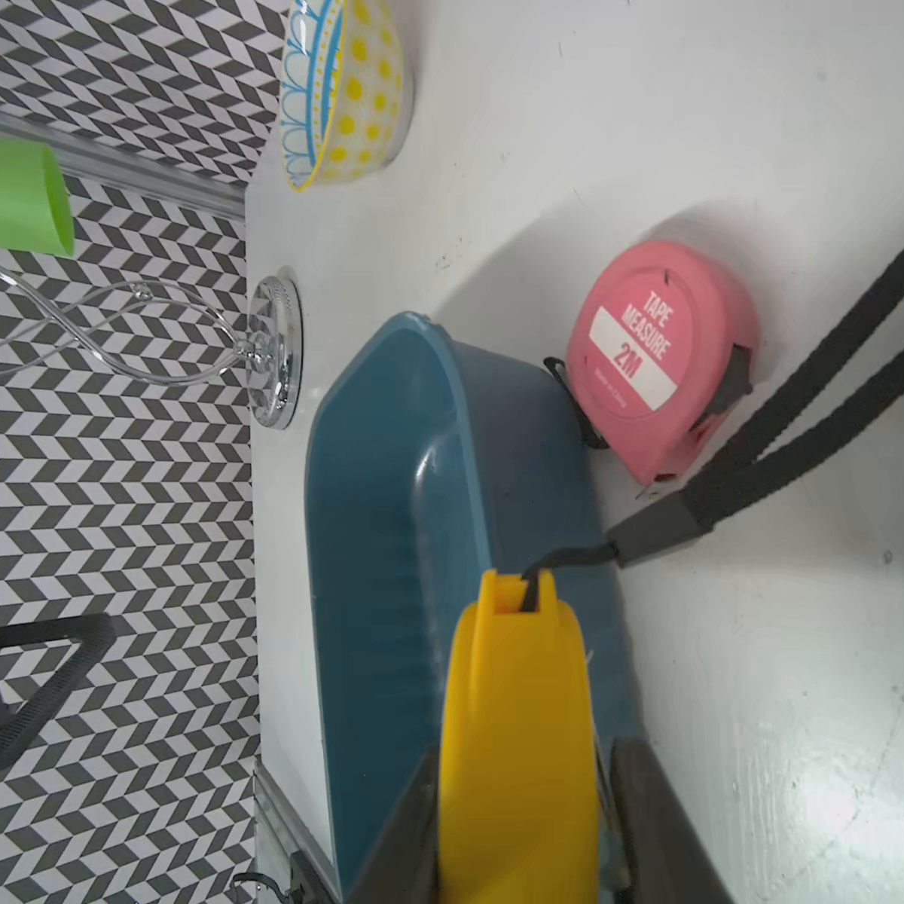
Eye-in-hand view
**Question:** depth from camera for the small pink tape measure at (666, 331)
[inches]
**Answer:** I'd say 6 inches.

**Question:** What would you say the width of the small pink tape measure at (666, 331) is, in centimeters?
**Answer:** 6 centimeters, roughly.

